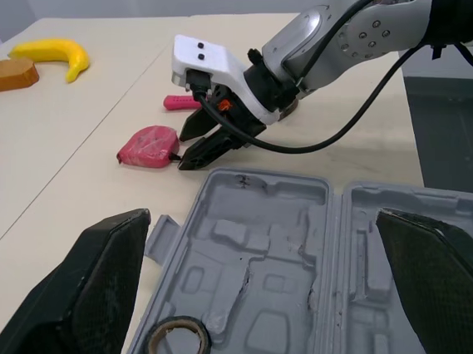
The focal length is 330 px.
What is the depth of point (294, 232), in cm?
30.0
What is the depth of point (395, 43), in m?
0.259
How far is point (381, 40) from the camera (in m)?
0.256
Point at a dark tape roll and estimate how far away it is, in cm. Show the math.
Location: (189, 323)
Opposite edges: (145, 349), (210, 349)
Apparent span = 210 - 145 = 65 px
True span ≈ 4.6 cm
Distance from the camera = focal length × true span / apparent span = 330 × 4.6 / 65 = 23.4 cm
